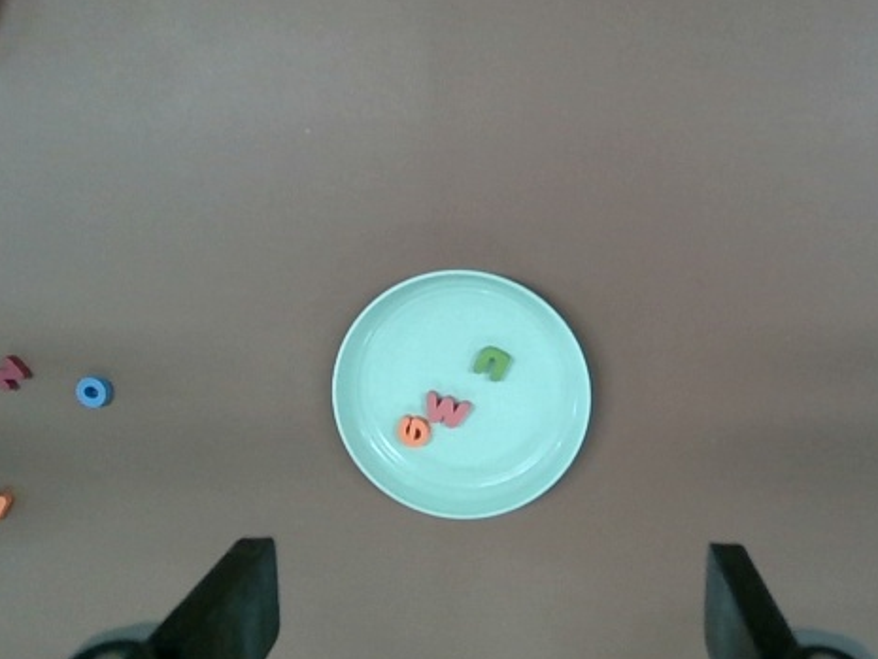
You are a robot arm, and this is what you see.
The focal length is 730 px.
Need depth of the blue plate from the camera. Report lengths in mm. No need to be exact. Number only.
574

Set the gripper width for the blue plate: how wide is it? Report lengths in mm. No need to be exact. Number only.
198

